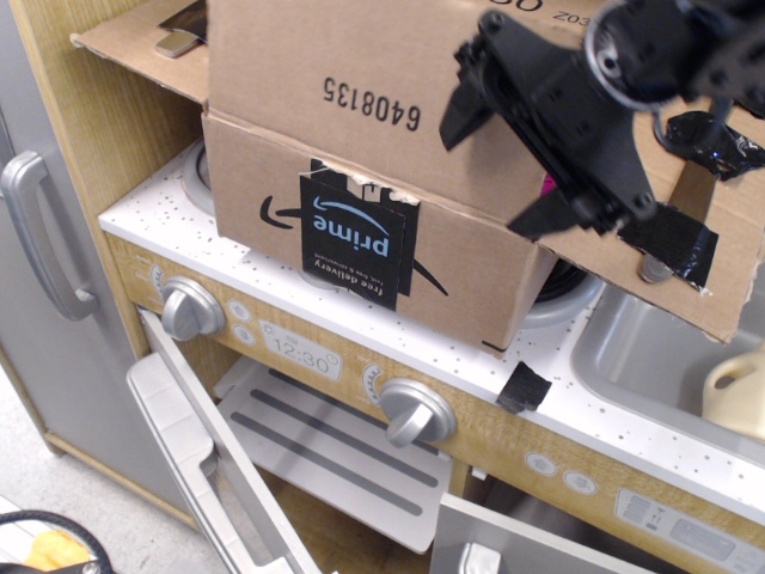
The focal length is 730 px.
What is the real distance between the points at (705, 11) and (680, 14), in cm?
0.7
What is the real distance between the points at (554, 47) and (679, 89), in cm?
7.3
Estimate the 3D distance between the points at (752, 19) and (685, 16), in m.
0.025
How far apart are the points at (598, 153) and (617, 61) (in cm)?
5.1
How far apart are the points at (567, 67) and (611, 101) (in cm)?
2.5
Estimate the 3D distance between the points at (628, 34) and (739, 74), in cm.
3.6
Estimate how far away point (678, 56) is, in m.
0.220
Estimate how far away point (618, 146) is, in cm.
28.9
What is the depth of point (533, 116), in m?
0.303
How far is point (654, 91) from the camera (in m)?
0.242
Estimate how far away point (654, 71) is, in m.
0.227
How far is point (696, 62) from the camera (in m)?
0.224
